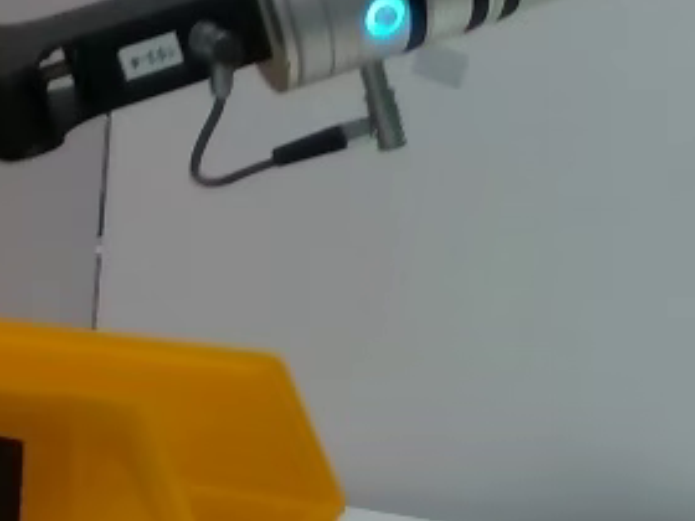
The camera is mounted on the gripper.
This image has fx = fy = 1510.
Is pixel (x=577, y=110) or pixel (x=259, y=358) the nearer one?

pixel (x=259, y=358)

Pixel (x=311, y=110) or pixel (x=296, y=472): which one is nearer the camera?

pixel (x=296, y=472)

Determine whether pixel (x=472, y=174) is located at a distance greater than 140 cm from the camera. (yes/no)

No.

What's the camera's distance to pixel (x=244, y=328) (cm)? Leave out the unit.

90.3

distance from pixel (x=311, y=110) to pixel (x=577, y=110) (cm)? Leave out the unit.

15.3

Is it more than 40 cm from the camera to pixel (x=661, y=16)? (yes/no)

Yes.

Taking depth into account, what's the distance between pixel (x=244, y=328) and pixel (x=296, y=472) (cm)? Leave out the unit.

27.8

